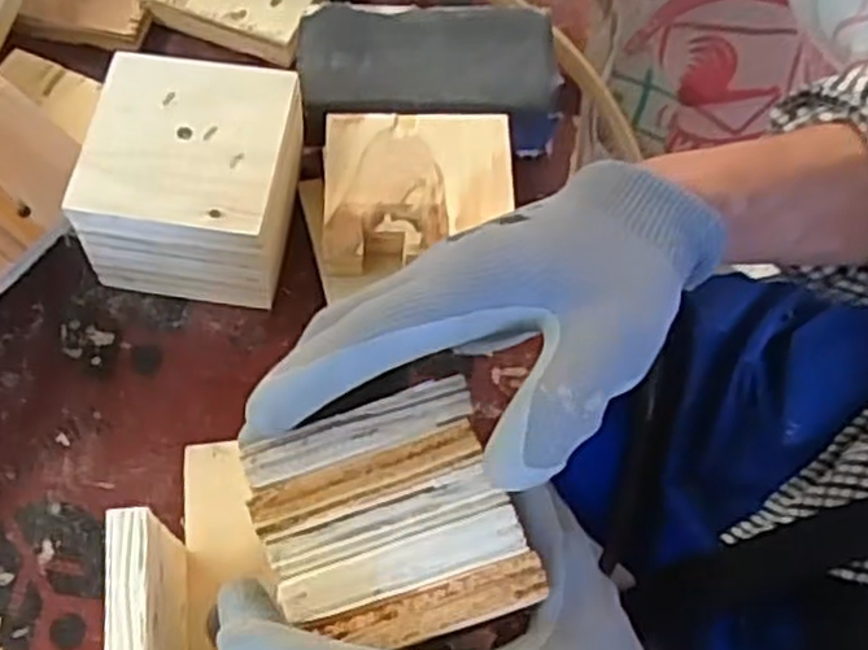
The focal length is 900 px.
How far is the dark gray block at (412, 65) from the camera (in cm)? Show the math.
Edges: (295, 57), (557, 62)
Real size ~ 14.2 cm
Size in the image = sqrt((557 - 295)**2 + (62 - 57)**2) = 262 px
Depth = focal length * real size / size in the image = 900 * 14.2 / 262 = 48.8 cm
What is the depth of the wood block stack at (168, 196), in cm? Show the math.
Edges: (200, 60), (164, 296)
Real size ~ 11.6 cm
Size in the image = sqrt((200 - 164)**2 + (296 - 60)**2) = 239 px
Depth = focal length * real size / size in the image = 900 * 11.6 / 239 = 43.7 cm
